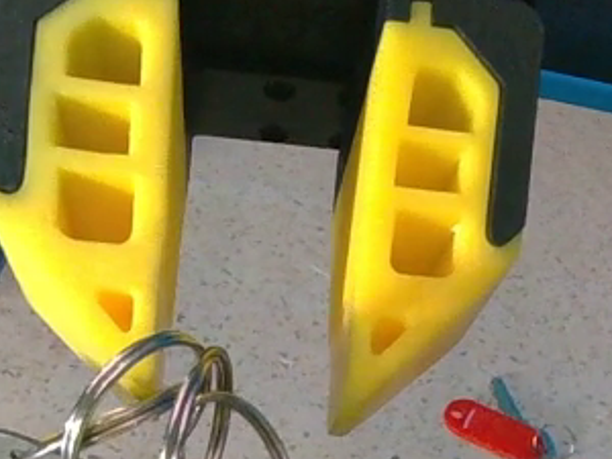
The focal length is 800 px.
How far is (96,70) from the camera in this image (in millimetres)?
129

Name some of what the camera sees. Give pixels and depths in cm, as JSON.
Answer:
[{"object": "loose red-headed key", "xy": [498, 431], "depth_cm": 35.4}]

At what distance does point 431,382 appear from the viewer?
378mm

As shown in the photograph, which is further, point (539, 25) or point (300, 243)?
point (300, 243)

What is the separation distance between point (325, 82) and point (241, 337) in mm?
233

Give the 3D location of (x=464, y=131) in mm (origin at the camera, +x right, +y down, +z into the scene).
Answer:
(26, -16, 131)

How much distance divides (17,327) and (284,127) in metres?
0.24

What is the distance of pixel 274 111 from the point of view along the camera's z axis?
173mm

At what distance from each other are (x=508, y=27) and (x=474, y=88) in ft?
0.04

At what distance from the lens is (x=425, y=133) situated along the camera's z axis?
125 mm

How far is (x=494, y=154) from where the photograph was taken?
0.411 feet

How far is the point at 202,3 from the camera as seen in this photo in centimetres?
15.2

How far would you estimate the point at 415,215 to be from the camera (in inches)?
4.80

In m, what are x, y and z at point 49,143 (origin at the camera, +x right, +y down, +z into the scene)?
(-0.036, -0.012, 0.119)

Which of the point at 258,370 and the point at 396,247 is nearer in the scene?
the point at 396,247

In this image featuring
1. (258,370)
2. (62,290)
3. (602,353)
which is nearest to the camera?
(62,290)

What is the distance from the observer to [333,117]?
174 mm
